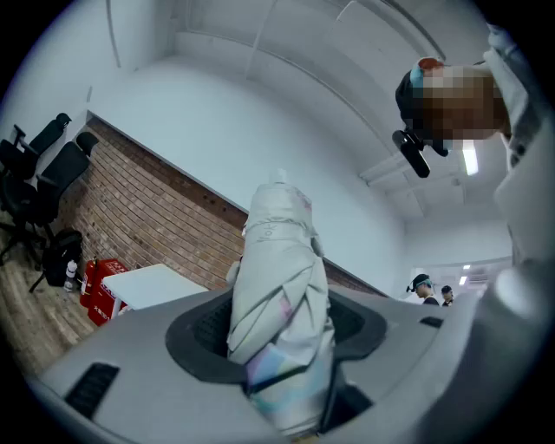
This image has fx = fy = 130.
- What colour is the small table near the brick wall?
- White
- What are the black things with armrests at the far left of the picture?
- They are black office chairs.
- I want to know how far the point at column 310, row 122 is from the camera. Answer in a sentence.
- Relative to the camera, the point at column 310, row 122 sits at a depth of 156.3 cm.
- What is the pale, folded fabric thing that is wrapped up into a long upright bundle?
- It looks like a folded umbrella.
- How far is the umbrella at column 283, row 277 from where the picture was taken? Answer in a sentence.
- The distance from the camera to the umbrella at column 283, row 277 is 8.1 cm.
